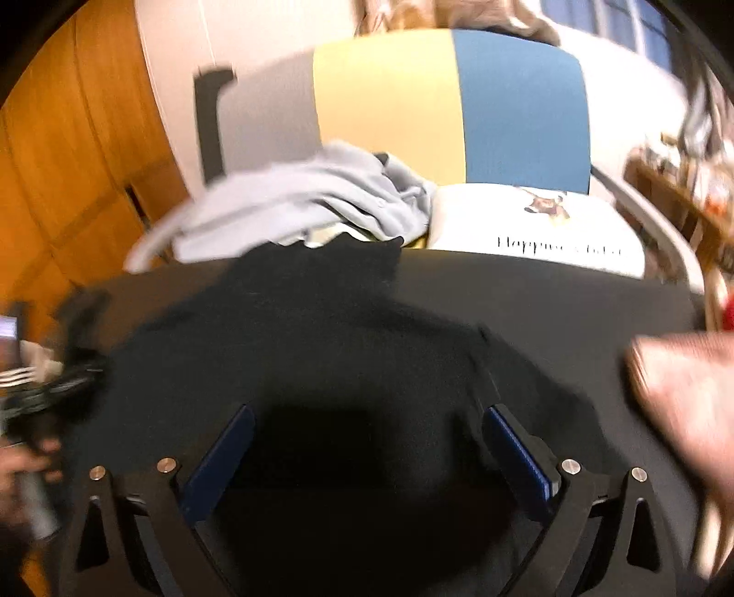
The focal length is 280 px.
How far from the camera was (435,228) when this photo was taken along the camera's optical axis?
544 mm

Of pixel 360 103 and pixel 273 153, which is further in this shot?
pixel 273 153

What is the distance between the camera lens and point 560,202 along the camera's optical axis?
456mm

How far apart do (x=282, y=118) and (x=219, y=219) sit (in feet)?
1.21

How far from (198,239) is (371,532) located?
697mm

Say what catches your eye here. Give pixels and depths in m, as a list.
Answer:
- white cloth (537, 225): 0.435 m

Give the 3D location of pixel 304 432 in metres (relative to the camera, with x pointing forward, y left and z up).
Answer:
(0.169, 0.040, -0.072)

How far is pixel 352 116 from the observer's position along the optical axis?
2.001 ft

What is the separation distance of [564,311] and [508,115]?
623 millimetres

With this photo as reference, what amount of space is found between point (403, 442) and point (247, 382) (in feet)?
0.42

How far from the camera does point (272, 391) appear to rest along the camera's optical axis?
0.20m

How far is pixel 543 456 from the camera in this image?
0.230 ft

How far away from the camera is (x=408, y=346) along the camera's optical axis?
20.6 centimetres

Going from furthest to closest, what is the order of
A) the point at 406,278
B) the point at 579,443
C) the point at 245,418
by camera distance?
the point at 406,278 → the point at 579,443 → the point at 245,418

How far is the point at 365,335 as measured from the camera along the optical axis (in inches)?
8.67

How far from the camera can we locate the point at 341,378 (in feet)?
0.64

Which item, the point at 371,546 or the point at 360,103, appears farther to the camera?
the point at 360,103

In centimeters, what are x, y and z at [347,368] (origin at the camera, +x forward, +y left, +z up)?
(20.0, 1.4, -3.4)
